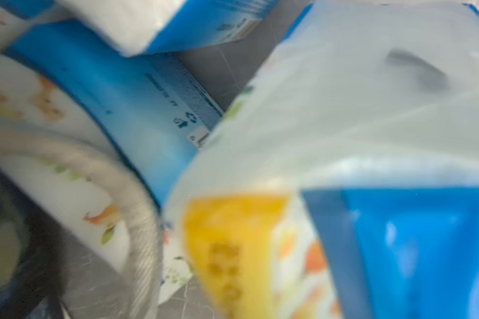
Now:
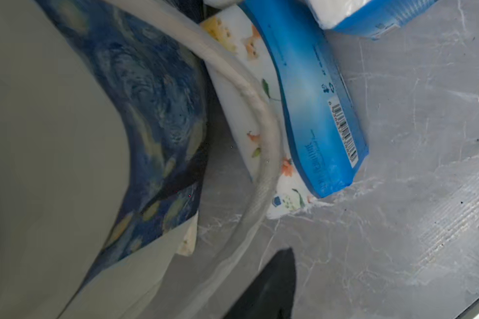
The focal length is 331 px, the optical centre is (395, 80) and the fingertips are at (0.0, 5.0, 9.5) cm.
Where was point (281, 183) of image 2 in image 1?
[164, 252]
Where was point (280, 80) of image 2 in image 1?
[108, 134]
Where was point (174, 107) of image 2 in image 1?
out of view
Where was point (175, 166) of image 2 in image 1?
out of view
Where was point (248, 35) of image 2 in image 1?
[35, 91]
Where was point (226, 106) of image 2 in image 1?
[38, 192]
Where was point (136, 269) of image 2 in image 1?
out of view
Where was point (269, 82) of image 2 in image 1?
[94, 140]
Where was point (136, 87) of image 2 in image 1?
out of view
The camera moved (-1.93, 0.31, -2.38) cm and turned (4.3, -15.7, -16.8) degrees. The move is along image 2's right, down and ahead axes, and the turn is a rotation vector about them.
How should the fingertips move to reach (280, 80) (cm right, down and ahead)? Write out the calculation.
Same point in image 1: (108, 134)
Lens distortion: small
Corrected for the turn = (108, 134) rotated by (-4.3, 15.7, 16.8) degrees = (231, 88)
Disparity in x = 231 - 280 = -49 px
Pixels from centre = 231 - 395 = -164 px
Depth = (focal length * move right - pixels from centre * move ahead) / disparity = (331 * (-1.93) - (-164) * (-2.38)) / (-49) = (-638.83 - 390.32) / (-49) = -1029.15 / (-49) = 21.0 cm
Right of the camera = (x - centre x) * depth / focal length = (280 - 395) * 21.0 / 331 = -7.3 cm
Down from the camera = (y - centre y) * depth / focal length = (80 - 80) * 21.0 / 331 = 0.0 cm
From the fingertips = (right, down, depth) - fingertips = (-7.3, 0.0, 21.0) - (0.0, 5.0, 9.5) = (-7.3, -5.0, 11.5) cm
Would the fingertips close on that exact spot? no
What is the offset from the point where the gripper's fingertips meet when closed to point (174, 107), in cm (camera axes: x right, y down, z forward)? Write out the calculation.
Same point in image 1: out of view, so can't triangulate
Depth ≈ 20.9 cm
Right of the camera = (x - centre x) * depth / focal length = (174 - 395) * 20.9 / 331 = -14.0 cm
Down from the camera = (y - centre y) * depth / focal length = (107 - 80) * 20.9 / 331 = 1.7 cm
From the fingertips = (right, down, depth) - fingertips = (-14.0, 1.7, 20.9) - (0.0, 5.0, 9.5) = (-14.0, -3.3, 11.4) cm
Would the fingertips close on that exact spot? no
